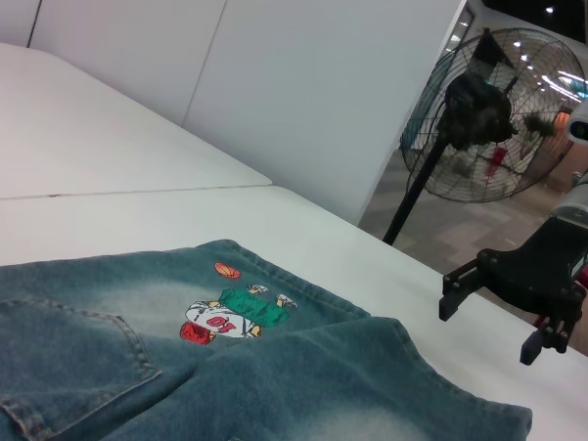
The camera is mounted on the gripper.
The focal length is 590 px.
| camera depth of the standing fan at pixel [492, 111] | 174.8 centimeters. |
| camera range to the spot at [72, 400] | 32.3 centimeters. |
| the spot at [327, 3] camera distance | 102.1 centimeters. |
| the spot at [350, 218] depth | 104.8 centimeters. |
